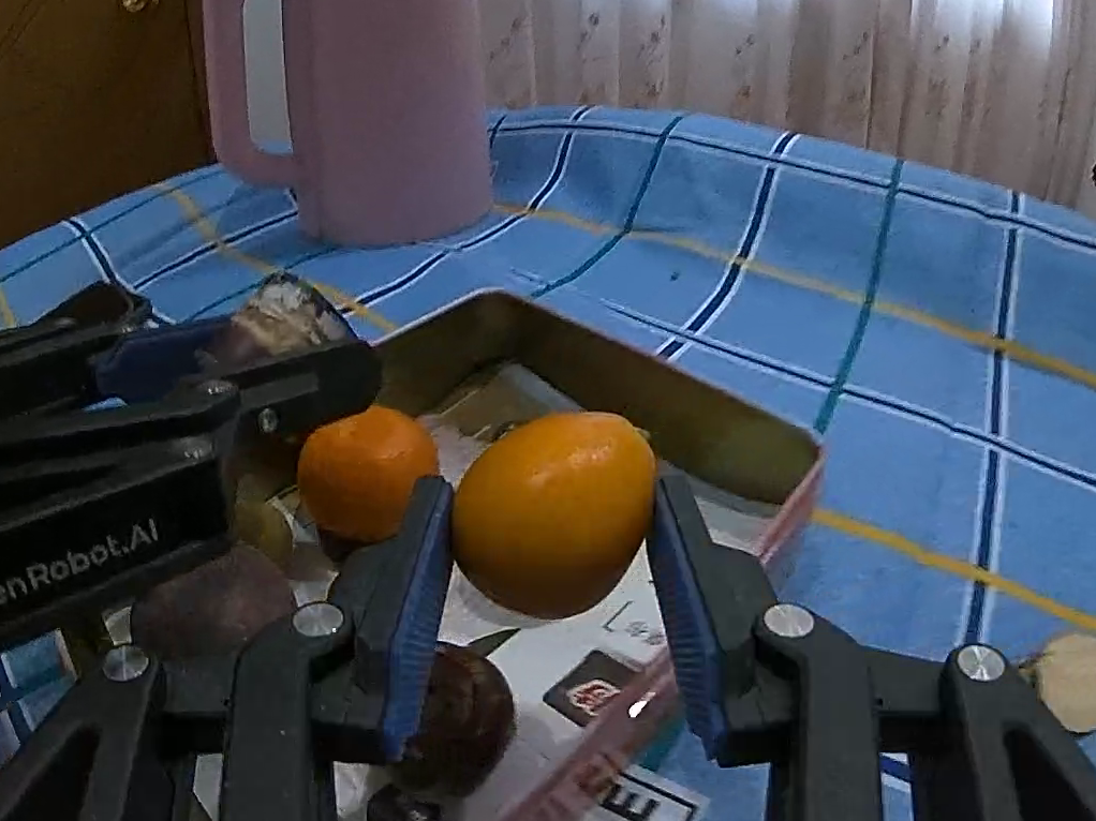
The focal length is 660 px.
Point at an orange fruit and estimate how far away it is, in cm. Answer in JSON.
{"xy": [552, 507], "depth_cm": 10.4}
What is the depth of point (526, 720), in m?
0.15
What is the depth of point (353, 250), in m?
0.40
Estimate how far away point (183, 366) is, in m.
0.15
